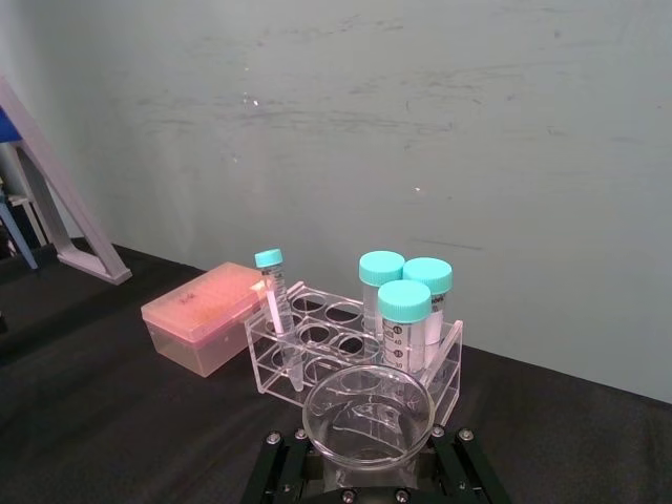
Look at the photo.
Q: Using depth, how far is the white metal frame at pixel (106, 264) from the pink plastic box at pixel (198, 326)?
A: 27.6 centimetres.
